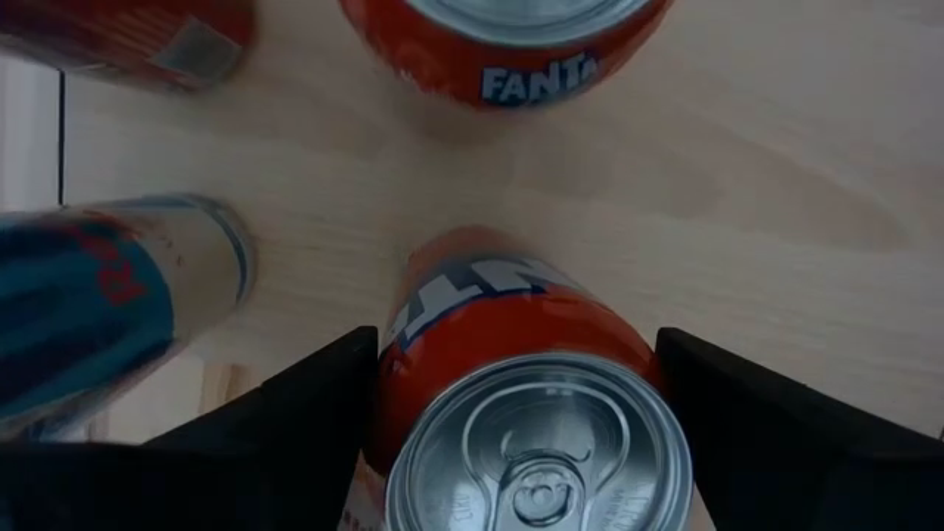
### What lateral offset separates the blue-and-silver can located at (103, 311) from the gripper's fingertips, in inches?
3.7 inches to the left

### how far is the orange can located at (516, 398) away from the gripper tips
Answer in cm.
3.0 centimeters

